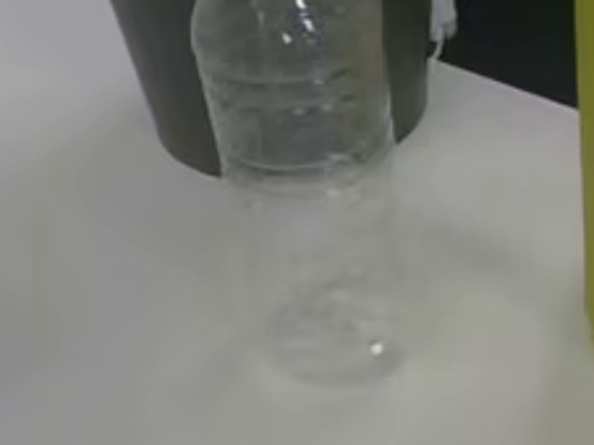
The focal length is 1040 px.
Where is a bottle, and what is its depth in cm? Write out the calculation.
Pixel: (286, 48)
Edge pixels: (213, 123), (388, 108)
Span in the image = √((388 - 213)² + (123 - 108)²) = 176 px
Real span ≈ 6.1 cm
Distance = focal length · real span / span in the image = 1040 · 6.1 / 176 = 36.0 cm
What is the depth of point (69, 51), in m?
0.679
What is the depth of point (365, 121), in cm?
35.3
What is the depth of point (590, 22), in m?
0.336
